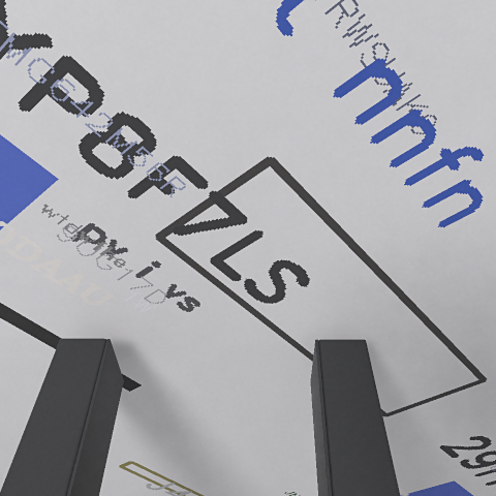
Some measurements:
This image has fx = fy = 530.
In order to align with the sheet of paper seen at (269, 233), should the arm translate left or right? Right
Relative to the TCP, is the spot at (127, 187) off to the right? No
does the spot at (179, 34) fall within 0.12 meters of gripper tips Yes
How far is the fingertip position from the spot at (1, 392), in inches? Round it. 2 inches
